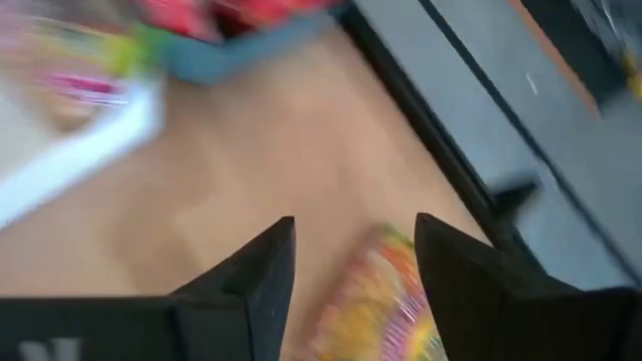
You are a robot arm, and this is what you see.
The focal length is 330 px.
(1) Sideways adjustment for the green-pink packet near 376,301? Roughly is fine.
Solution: 3 centimeters to the right.
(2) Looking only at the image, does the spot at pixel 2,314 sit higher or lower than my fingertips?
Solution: Lower.
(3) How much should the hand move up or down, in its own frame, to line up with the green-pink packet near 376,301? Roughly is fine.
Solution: 11 centimeters down.
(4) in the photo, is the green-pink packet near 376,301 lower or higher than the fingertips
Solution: Lower.
